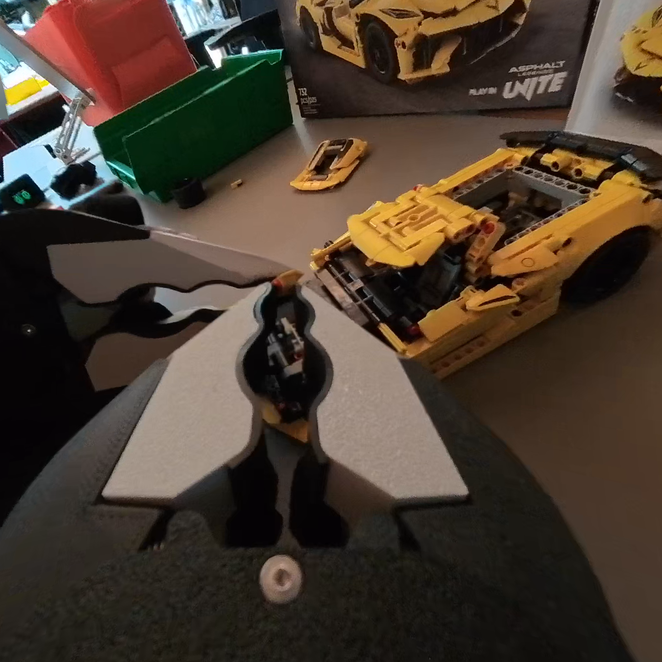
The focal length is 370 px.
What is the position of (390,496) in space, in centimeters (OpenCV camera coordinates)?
(1.0, 2.9, 6.6)

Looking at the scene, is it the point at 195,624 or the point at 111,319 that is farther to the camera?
the point at 111,319

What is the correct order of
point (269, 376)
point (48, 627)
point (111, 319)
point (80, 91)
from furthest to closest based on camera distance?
1. point (80, 91)
2. point (269, 376)
3. point (111, 319)
4. point (48, 627)

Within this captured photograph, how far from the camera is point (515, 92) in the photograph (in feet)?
1.371

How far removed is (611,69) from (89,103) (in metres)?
1.023

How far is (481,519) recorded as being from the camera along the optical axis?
2.52 inches

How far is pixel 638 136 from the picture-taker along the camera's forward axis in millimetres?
297

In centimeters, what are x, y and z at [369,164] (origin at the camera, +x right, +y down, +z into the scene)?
(4.1, -19.7, 44.1)

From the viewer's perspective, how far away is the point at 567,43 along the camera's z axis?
0.370m

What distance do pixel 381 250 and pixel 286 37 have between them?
511 millimetres

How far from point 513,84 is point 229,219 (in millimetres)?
343

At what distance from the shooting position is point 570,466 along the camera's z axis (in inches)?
7.18

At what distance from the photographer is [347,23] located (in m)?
0.469

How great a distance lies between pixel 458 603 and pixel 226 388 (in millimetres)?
57

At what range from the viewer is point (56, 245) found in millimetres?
132

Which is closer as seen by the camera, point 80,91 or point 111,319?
point 111,319

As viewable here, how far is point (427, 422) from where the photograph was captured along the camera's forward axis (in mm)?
81

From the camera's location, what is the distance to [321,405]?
0.082 meters

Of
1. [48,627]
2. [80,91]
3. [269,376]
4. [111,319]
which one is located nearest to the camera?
[48,627]

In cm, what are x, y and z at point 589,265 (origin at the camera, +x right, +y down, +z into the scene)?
(13.7, -3.6, 21.6)

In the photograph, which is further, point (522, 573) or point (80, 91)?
point (80, 91)

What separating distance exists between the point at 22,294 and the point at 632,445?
0.269 meters

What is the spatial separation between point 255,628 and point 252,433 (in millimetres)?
34
